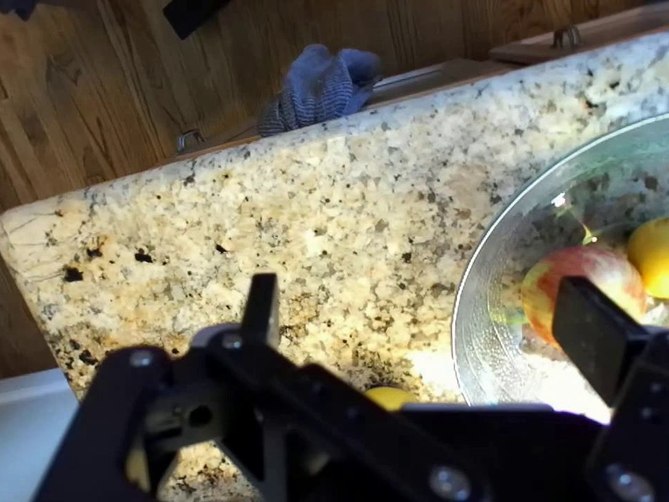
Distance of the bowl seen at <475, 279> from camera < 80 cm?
yep

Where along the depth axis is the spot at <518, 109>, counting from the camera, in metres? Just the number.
0.397

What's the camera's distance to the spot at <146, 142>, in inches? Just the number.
56.1

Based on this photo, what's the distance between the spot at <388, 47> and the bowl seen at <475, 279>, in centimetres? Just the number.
104.3

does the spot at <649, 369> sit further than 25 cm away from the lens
nope

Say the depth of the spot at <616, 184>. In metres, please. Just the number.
0.405

